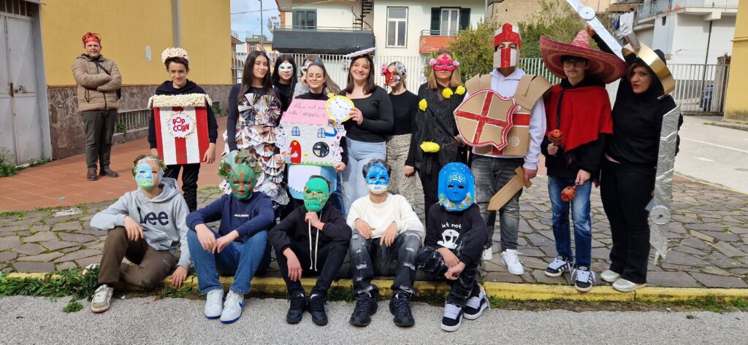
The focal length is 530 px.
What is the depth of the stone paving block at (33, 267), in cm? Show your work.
Edge pixels: (13, 266), (54, 266)
Physical size ≈ 35.2 cm
Size in pixels = 54 − 13 = 41 px
Depth = focal length × physical size ÷ size in pixels = 530 × 35.2 ÷ 41 = 455.0 cm
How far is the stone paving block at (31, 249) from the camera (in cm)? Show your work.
Edge pixels: (14, 249), (45, 249)
Physical size ≈ 30.2 cm
Size in pixels = 45 − 14 = 31 px
Depth = focal length × physical size ÷ size in pixels = 530 × 30.2 ÷ 31 = 516.3 cm
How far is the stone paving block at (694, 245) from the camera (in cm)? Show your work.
Edge pixels: (678, 246), (711, 248)
Physical size ≈ 35.8 cm
Size in pixels = √((711 − 678)² + (248 − 246)²) = 33 px
Depth = focal length × physical size ÷ size in pixels = 530 × 35.8 ÷ 33 = 575.0 cm
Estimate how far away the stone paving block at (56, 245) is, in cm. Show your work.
Edge pixels: (40, 243), (77, 244)
Physical size ≈ 36.9 cm
Size in pixels = √((77 − 40)² + (244 − 243)²) = 37 px
Depth = focal length × physical size ÷ size in pixels = 530 × 36.9 ÷ 37 = 528.6 cm
